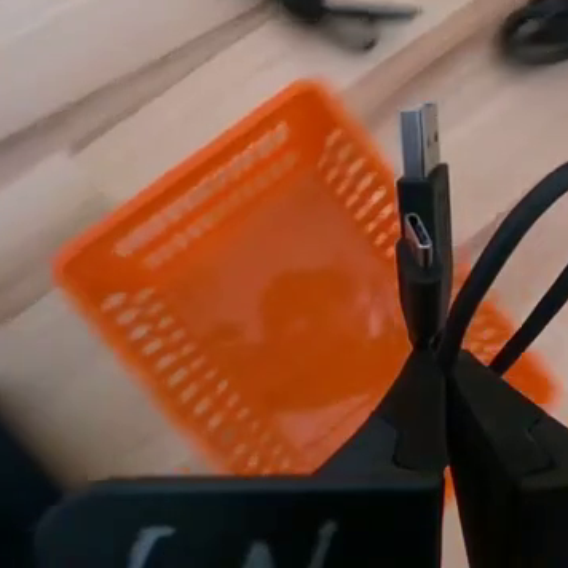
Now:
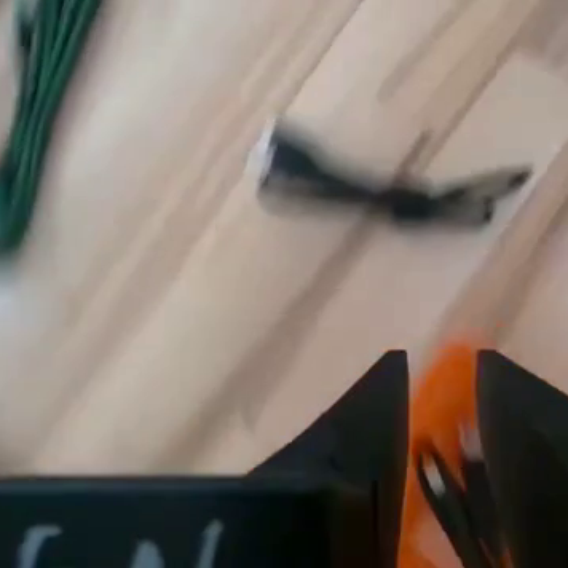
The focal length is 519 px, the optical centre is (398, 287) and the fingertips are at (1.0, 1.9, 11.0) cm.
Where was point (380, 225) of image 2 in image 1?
[272, 11]
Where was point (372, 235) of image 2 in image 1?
[262, 16]
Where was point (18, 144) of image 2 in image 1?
out of view
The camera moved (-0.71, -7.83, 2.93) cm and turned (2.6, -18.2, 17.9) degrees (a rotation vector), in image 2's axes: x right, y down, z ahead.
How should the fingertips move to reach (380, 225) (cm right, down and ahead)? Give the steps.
Match in image 1: (272, 11)
Lens distortion: small
With the camera's turn undone = (272, 11) rotated by (-2.6, 18.2, -17.9) degrees = (368, 76)
Parallax in y = 76 − 225 = -149 px
Pixels from centre = 76 − 287 = -211 px
Depth = (focal length × move down − pixels from centre × move ahead) ÷ parallax = (519 × (-7.83) − (-211) × 2.93) ÷ (-149) = (-4063.77 − (-618.23)) ÷ (-149) = -3445.54 ÷ (-149) = 23.1 cm
Right of the camera = (x − centre x) × depth ÷ focal length = (380 − 398) × 23.1 ÷ 519 = -0.8 cm
Down from the camera = (y − centre y) × depth ÷ focal length = (225 − 287) × 23.1 ÷ 519 = -2.8 cm
From the fingertips = (right, down, depth) − fingertips = (-0.8, -2.8, 23.1) − (1.0, 1.9, 11.0) = (-1.8, -4.7, 12.1) cm
Between the fingers? no
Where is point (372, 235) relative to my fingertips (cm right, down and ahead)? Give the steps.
Match in image 1: (262, 16)
Lens distortion: small
With the camera's turn undone = (262, 16) rotated by (-2.6, 18.2, -17.9) degrees = (361, 84)
Parallax in y = 84 − 235 = -151 px
Pixels from centre = 84 − 287 = -203 px
Depth = (focal length × move down − pixels from centre × move ahead) ÷ parallax = (519 × (-7.83) − (-203) × 2.93) ÷ (-151) = (-4063.77 − (-594.79)) ÷ (-151) = -3468.98 ÷ (-151) = 23.0 cm
Right of the camera = (x − centre x) × depth ÷ focal length = (372 − 398) × 23.0 ÷ 519 = -1.2 cm
Down from the camera = (y − centre y) × depth ÷ focal length = (235 − 287) × 23.0 ÷ 519 = -2.3 cm
From the fingertips = (right, down, depth) − fingertips = (-1.2, -2.3, 23.0) − (1.0, 1.9, 11.0) = (-2.2, -4.2, 12.0) cm
Between the fingers? no
